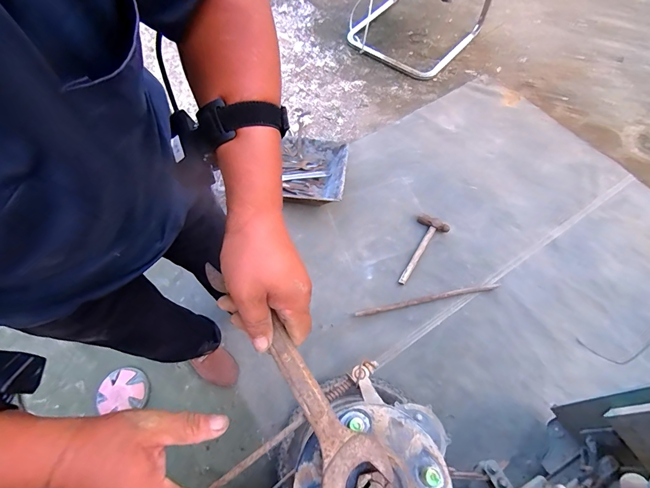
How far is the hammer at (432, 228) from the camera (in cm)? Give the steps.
Opposite edges: (447, 223), (398, 282)
Real span parallel to the image plane ≈ 29.3 cm
Apparent span = √((447 − 398)² + (282 − 223)²) = 77 px
Focal length ≈ 330 px
Depth = focal length × real span ÷ apparent span = 330 × 29.3 ÷ 77 = 125.6 cm
